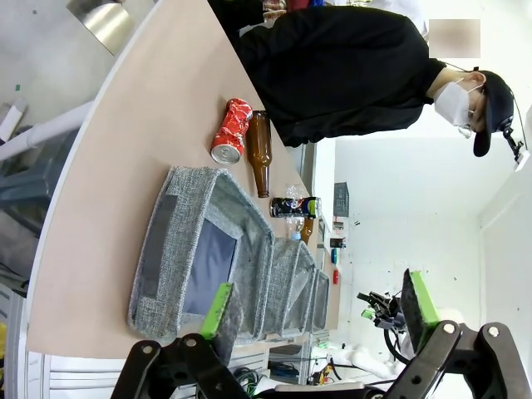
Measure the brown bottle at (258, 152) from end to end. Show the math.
Actual span ≈ 19.5 cm
Endpoints: (257, 110), (260, 198)
Apparent span = √((260 − 257)² + (198 − 110)²) = 88 px
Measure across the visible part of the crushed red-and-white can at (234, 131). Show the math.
Actual span ≈ 5.0 cm
Endpoints: (219, 127), (245, 135)
Apparent span = √((245 − 219)² + (135 − 127)²) = 27 px
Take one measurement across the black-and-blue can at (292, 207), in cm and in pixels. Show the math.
Actual span ≈ 12.7 cm
Endpoints: (270, 207), (318, 207)
Apparent span = 318 − 270 = 48 px
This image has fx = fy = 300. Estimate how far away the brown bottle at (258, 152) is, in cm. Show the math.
Depth = focal length × actual span ÷ apparent span = 300 × 19.5 ÷ 88 = 66.5 cm
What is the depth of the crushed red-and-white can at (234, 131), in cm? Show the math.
Depth = focal length × actual span ÷ apparent span = 300 × 5.0 ÷ 27 = 55.6 cm
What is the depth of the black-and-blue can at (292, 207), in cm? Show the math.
Depth = focal length × actual span ÷ apparent span = 300 × 12.7 ÷ 48 = 79.4 cm
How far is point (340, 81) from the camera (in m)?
0.755
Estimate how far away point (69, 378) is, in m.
0.342
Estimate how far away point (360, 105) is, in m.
0.807
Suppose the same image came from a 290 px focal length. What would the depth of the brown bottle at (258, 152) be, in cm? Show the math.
Depth = focal length × actual span ÷ apparent span = 290 × 19.5 ÷ 88 = 64.3 cm
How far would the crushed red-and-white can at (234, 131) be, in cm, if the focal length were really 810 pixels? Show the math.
Depth = focal length × actual span ÷ apparent span = 810 × 5.0 ÷ 27 = 150.0 cm
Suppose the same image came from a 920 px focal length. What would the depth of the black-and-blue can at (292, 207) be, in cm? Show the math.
Depth = focal length × actual span ÷ apparent span = 920 × 12.7 ÷ 48 = 243.4 cm
